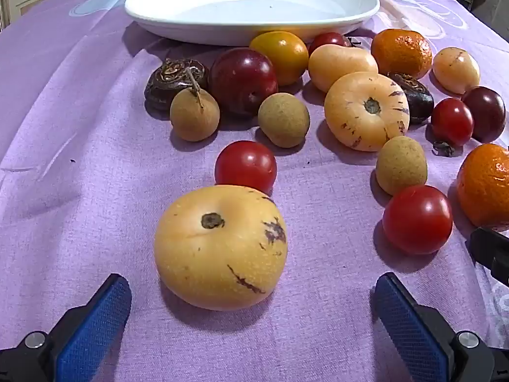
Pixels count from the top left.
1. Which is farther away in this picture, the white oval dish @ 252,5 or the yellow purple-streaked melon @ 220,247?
white oval dish
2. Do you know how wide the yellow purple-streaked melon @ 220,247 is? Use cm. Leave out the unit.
4.3
